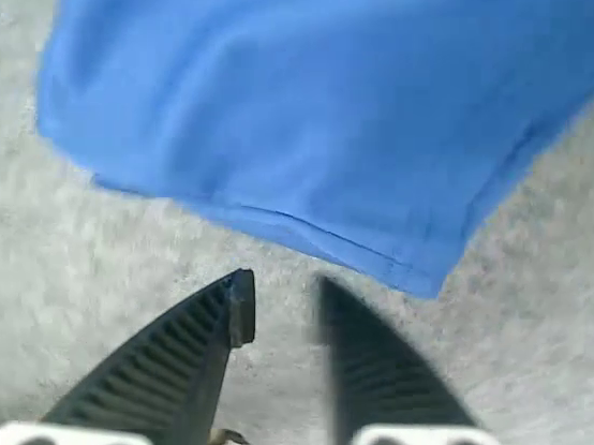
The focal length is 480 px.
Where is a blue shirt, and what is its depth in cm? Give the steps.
Position in the image: (340, 87)
Opposite edges: (36, 123), (567, 123)
Size in pixels = 567 - 36 = 531 px
True size ≈ 20.5 cm
Depth = focal length * true size / size in pixels = 480 * 20.5 / 531 = 18.5 cm
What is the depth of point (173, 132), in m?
0.187
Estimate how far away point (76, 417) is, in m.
0.080
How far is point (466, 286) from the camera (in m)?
0.218
